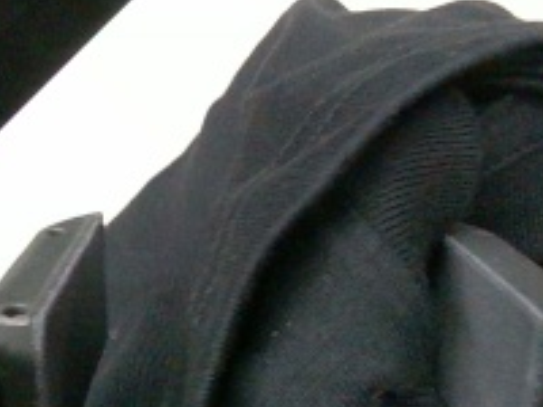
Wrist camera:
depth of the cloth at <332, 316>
79mm

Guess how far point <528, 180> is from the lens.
106mm

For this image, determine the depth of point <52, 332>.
71mm

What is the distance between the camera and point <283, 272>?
81mm

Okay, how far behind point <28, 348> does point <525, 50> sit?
29mm

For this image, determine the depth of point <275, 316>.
80mm

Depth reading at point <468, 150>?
90mm

